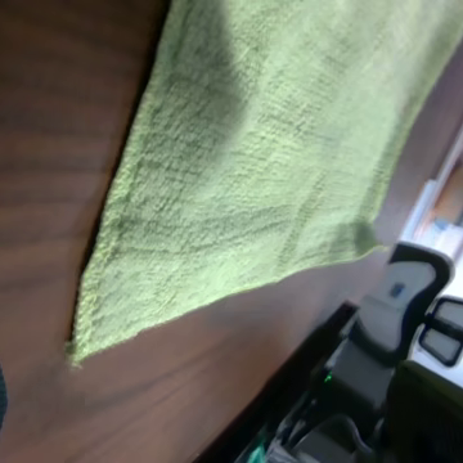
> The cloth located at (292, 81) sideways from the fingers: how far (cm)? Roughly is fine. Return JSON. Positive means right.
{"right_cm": 4}
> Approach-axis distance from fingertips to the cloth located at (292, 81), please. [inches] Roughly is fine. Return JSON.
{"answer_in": 4}
